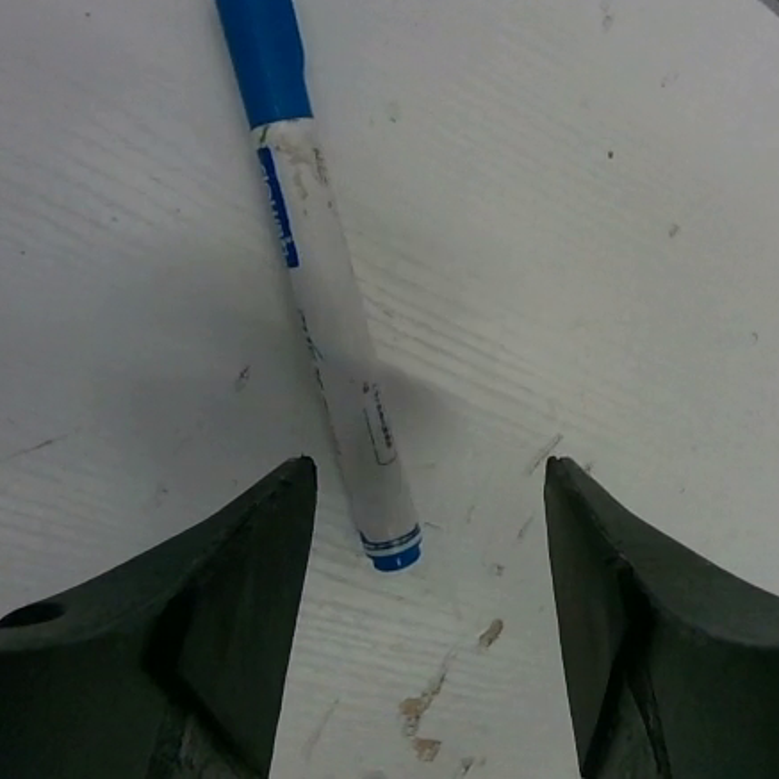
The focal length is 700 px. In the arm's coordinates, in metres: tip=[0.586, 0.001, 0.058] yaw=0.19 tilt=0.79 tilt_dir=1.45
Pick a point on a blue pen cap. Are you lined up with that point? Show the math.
Blue pen cap: pixel (255, 4)
Going straight down, the gripper lands at: (400, 433)
Gap right in the picture ≈ -0.035 m
Gap up in the picture ≈ 0.100 m
Picture right, in the arm's axes = (cos(yaw), sin(yaw)) = (cos(0.19), sin(0.19)) = (0.982, 0.189)
Picture up, in the arm's axes = (-sin(yaw), cos(yaw)) = (-0.189, 0.982)
Move = gap right × picture right + gap up × picture up = -0.035 × (0.982, 0.189) + 0.100 × (-0.189, 0.982) = (-0.053, 0.092) m
New position = tip + move = (0.586, 0.001) + (-0.053, 0.092) = (0.533, 0.093) m
Length of the move = √((-0.053)² + 0.092²) = 0.106 m
Lined up (within 0.02 m)? 0.106 ≥ 0.02, so no
